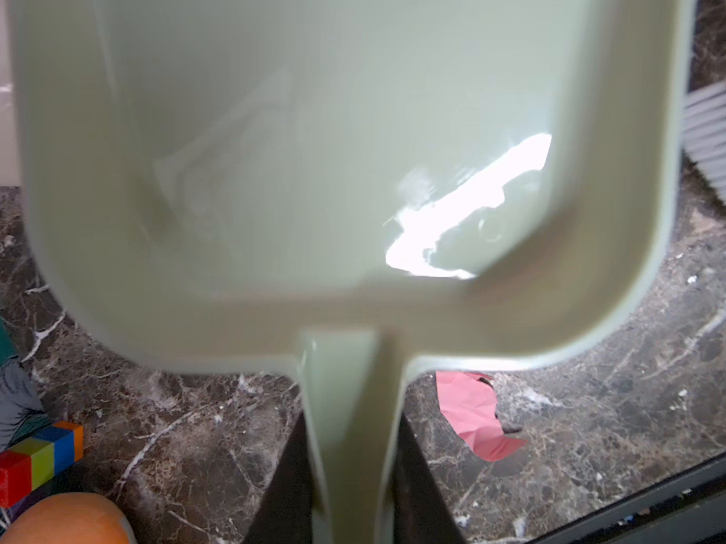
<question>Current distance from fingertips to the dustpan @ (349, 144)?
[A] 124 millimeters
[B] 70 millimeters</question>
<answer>[B] 70 millimeters</answer>
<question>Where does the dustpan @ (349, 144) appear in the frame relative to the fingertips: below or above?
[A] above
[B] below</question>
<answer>[A] above</answer>
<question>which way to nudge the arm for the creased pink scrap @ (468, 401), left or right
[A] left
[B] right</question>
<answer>[B] right</answer>
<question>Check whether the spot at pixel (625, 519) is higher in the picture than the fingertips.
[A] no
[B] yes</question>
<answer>[A] no</answer>
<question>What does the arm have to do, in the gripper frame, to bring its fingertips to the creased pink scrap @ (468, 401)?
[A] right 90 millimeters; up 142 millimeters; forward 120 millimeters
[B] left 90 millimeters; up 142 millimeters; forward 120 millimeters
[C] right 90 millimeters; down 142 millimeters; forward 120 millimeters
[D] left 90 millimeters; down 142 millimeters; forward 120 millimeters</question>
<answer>[C] right 90 millimeters; down 142 millimeters; forward 120 millimeters</answer>
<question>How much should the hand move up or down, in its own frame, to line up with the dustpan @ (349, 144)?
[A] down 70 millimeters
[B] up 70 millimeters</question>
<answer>[B] up 70 millimeters</answer>
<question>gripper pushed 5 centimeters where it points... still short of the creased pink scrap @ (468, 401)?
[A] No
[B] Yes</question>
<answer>[B] Yes</answer>
